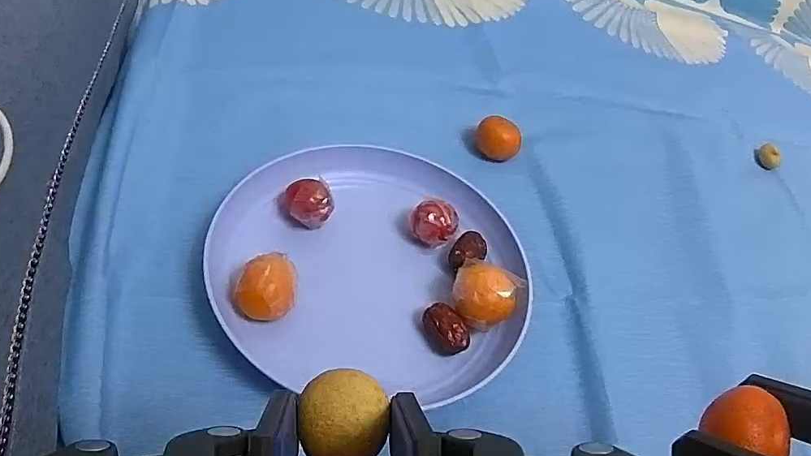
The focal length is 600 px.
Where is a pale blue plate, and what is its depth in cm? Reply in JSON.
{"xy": [365, 205], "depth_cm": 41.3}
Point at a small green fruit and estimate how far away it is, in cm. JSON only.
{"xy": [767, 157], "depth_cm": 51.6}
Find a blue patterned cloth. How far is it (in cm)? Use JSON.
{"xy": [649, 246], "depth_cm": 43.3}
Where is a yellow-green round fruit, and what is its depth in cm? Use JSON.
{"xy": [342, 418], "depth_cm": 13.1}
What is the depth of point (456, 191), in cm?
41.3
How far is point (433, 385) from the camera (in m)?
0.339
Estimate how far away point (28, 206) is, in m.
0.306
